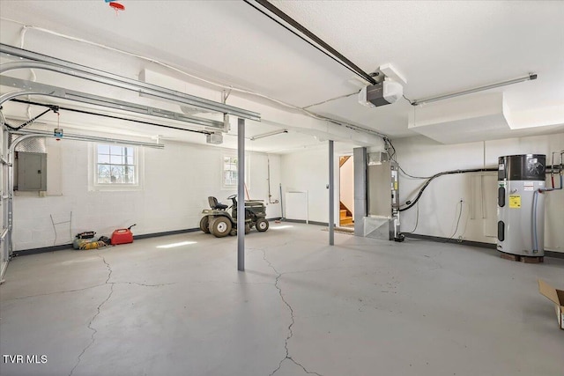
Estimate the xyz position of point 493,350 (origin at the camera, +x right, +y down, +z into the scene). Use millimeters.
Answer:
(1586, 1220, 1842)

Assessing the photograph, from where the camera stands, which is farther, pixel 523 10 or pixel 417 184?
pixel 417 184

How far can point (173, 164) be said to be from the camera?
21.6ft

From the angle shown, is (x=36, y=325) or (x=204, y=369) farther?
(x=36, y=325)

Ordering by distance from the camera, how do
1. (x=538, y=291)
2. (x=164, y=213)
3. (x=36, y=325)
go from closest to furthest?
(x=36, y=325) → (x=538, y=291) → (x=164, y=213)

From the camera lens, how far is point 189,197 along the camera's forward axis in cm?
691

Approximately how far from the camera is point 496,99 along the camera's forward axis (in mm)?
3451

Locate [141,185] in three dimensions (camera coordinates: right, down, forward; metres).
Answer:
(-3.45, -0.06, 6.04)

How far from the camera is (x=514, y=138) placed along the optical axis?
4828mm

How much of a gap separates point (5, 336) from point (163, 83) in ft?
8.85

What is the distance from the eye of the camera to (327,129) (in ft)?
15.5

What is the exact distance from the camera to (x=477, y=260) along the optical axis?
13.8 ft

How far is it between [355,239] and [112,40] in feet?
18.4

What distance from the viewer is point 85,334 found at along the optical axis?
2059 millimetres

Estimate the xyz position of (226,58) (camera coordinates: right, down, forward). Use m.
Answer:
(-0.57, -1.32, 2.51)

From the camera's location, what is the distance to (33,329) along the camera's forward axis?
211 centimetres

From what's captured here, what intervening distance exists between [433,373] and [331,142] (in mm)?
4392

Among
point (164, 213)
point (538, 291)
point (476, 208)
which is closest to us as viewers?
point (538, 291)

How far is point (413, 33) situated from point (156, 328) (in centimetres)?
337

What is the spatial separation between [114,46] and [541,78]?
15.5ft

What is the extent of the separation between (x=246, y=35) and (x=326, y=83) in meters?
1.30

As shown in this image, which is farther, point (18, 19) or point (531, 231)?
point (531, 231)

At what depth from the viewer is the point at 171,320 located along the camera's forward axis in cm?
226
